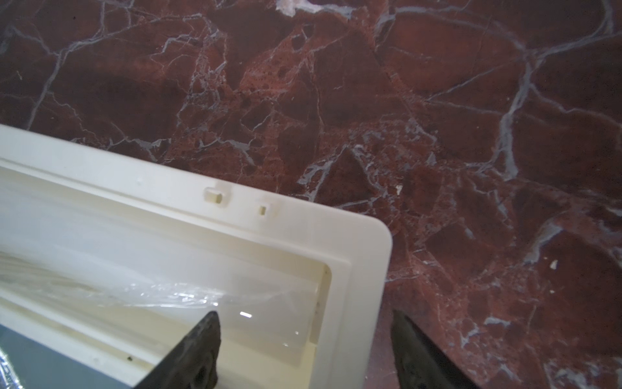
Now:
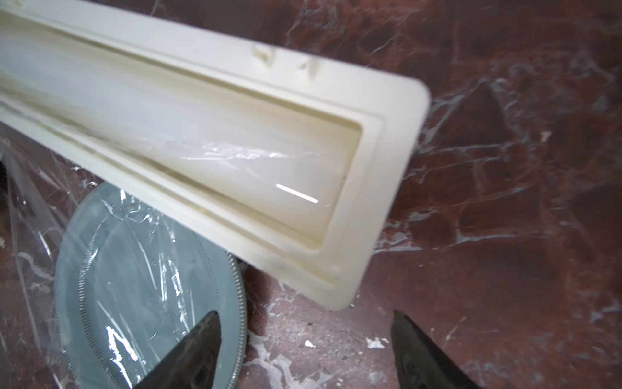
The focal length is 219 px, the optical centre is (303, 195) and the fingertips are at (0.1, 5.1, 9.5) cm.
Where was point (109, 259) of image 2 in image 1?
out of view
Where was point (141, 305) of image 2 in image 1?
out of view
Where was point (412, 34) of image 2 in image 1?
[285, 111]
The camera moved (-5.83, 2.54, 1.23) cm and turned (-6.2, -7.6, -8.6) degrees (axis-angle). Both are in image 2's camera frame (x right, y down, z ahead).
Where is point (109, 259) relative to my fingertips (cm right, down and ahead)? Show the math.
Match in image 1: out of view, so can't triangulate
Estimated depth ≈ 21.6 cm
Right of the camera ≈ -19.3 cm
Down from the camera ≈ 5.9 cm
Offset = (right, down, depth) - fingertips = (-19.3, 5.9, 21.6) - (0.1, 5.1, 9.5) = (-19.4, 0.8, 12.1) cm
Between the fingers? no
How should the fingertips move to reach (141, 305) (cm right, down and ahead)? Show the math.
Match in image 1: out of view, so can't triangulate
Estimated depth ≈ 20.6 cm
Right of the camera ≈ -15.3 cm
Down from the camera ≈ 9.6 cm
Offset = (right, down, depth) - fingertips = (-15.3, 9.6, 20.6) - (0.1, 5.1, 9.5) = (-15.4, 4.5, 11.1) cm
Between the fingers? no
